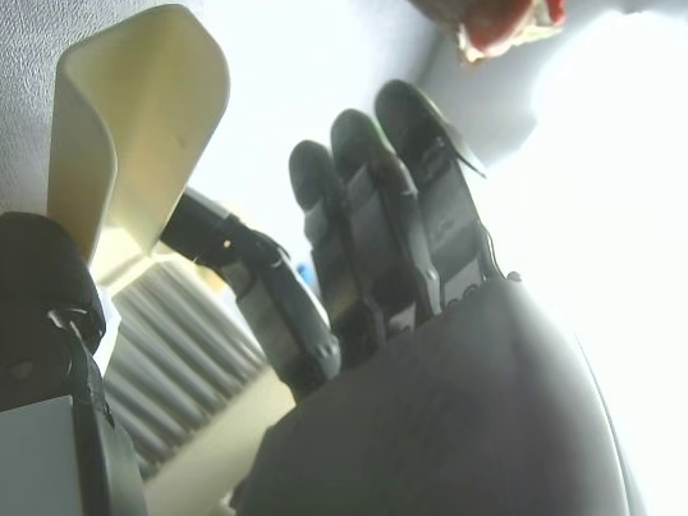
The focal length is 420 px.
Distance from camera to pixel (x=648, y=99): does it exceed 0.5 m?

nope

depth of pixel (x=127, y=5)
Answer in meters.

0.132 m, roughly.

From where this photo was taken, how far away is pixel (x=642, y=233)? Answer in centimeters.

32.5 cm from the camera.

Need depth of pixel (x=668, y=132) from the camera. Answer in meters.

Somewhere near 0.272 m.

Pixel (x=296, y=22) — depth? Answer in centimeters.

About 19.7 cm.

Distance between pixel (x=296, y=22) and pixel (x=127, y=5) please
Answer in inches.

About 3.3 in.

